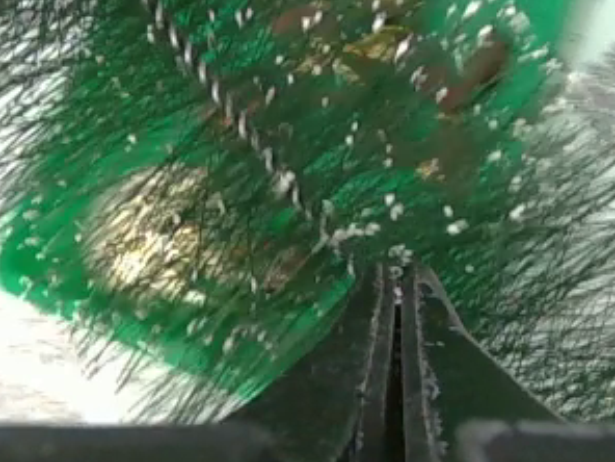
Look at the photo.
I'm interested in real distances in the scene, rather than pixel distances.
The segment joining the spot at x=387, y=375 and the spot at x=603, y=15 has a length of 33.0 centimeters.
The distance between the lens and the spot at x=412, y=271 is 14.0 centimeters.
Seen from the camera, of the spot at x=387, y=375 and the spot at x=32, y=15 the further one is the spot at x=32, y=15.
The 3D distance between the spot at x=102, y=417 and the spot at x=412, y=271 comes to 34.6 centimeters.
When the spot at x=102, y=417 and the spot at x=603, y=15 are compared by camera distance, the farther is the spot at x=102, y=417.
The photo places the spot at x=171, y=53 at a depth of 16.6 centimeters.
